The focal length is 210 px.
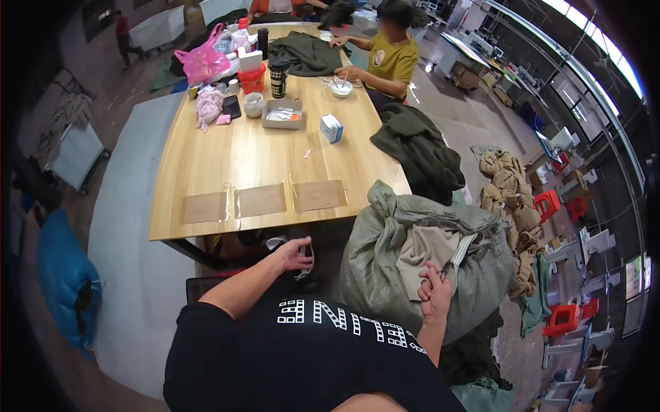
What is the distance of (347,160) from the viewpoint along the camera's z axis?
0.791 meters

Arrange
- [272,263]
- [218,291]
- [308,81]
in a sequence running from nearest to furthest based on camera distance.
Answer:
[218,291] → [272,263] → [308,81]

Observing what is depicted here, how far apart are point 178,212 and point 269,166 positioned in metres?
0.367

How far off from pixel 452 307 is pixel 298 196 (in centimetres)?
57.4

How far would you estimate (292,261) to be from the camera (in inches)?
20.63

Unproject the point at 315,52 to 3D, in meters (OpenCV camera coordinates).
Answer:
(-0.131, -1.013, 1.092)

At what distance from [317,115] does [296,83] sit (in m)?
0.275

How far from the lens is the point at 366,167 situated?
798 millimetres

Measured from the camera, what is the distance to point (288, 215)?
2.201 feet

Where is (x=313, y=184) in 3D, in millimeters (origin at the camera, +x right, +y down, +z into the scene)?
(-78, -84, 726)

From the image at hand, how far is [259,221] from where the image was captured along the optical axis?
25.16 inches

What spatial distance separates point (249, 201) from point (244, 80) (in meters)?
0.604

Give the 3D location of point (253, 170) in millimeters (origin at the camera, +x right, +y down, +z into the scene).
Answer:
(-288, -136, 703)

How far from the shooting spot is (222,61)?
2.380 feet

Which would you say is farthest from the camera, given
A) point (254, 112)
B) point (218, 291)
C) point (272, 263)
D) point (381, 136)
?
point (381, 136)

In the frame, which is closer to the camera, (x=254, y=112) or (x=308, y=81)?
(x=254, y=112)

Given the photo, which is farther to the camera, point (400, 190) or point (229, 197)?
point (400, 190)

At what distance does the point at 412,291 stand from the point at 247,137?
2.567 feet

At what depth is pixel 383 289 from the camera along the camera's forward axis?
0.479 meters

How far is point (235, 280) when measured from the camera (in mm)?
370

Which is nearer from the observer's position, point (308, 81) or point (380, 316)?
point (380, 316)

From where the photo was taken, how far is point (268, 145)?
0.763 metres

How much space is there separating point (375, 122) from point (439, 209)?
1.871ft
